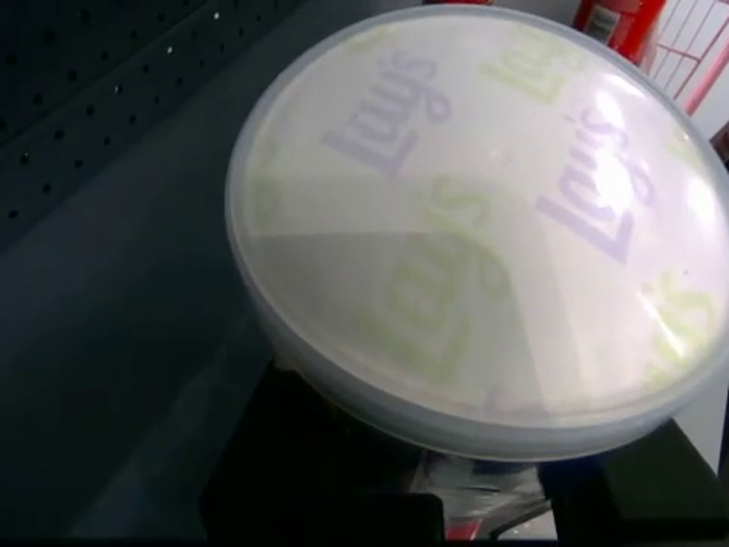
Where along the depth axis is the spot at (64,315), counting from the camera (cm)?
I'd say 28.9cm.
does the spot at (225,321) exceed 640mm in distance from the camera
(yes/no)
No.
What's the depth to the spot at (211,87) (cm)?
Estimated at 40.5cm.
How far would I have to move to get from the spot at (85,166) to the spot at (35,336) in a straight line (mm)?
Close to 122mm.
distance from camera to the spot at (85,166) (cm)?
Approximately 34.3cm.
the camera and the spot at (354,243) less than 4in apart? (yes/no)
Yes.
